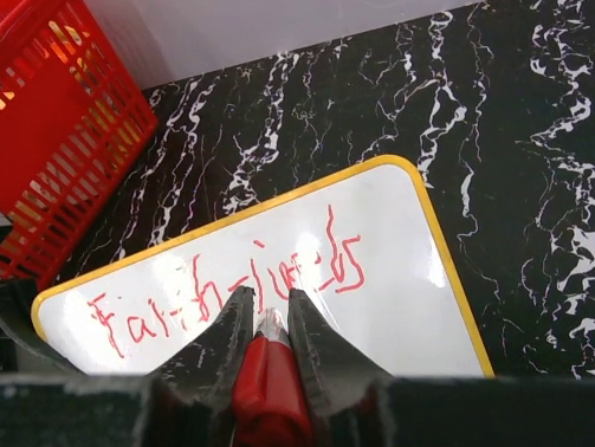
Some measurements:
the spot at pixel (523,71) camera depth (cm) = 49.0
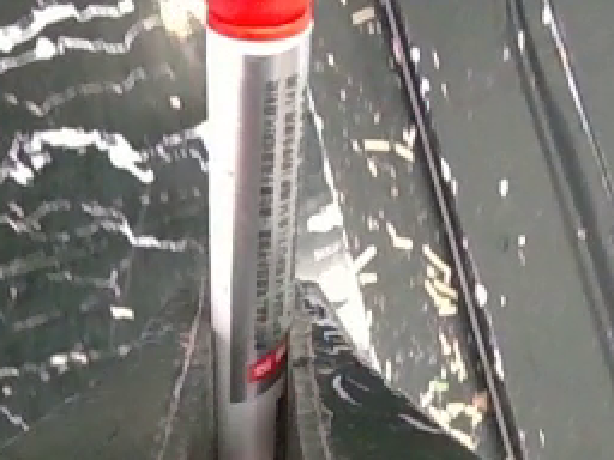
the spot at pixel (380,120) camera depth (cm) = 39.1
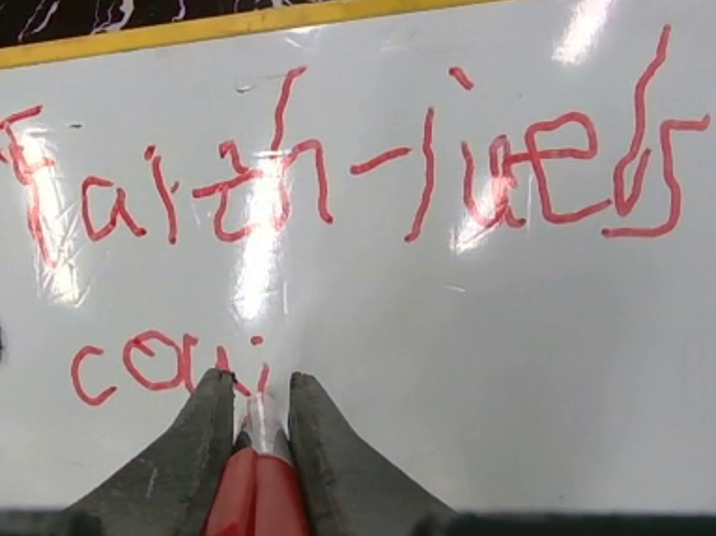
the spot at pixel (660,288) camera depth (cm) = 21.9
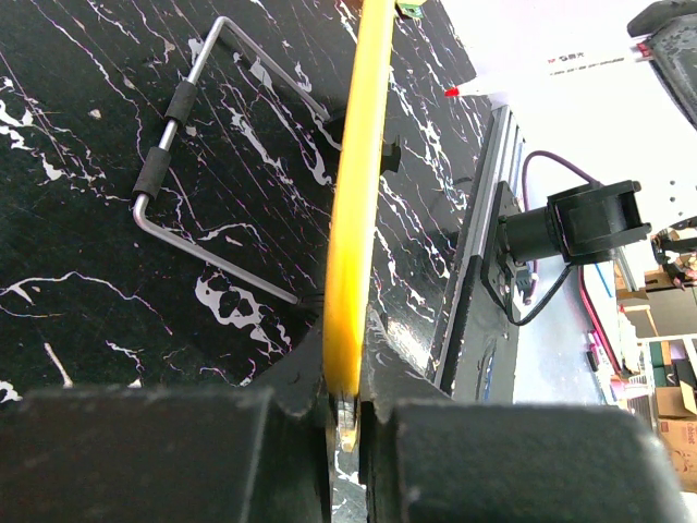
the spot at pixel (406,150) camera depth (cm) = 41.9
